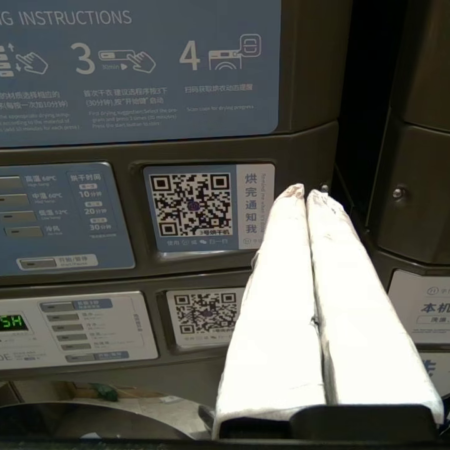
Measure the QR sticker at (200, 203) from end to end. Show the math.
True size: about 6.1 cm
Edge pixels: (154, 205), (232, 203)
Apparent size = sqrt((232 - 154)^2 + (205 - 203)^2) = 78 px
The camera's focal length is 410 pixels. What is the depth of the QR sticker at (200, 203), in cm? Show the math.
Depth = focal length * true size / apparent size = 410 * 6.1 / 78 = 32.1 cm
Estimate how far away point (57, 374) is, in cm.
44.3
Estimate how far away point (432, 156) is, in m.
0.326
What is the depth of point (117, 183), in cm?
30.6
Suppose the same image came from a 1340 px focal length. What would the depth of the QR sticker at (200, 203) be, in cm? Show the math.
Depth = focal length * true size / apparent size = 1340 * 6.1 / 78 = 104.8 cm
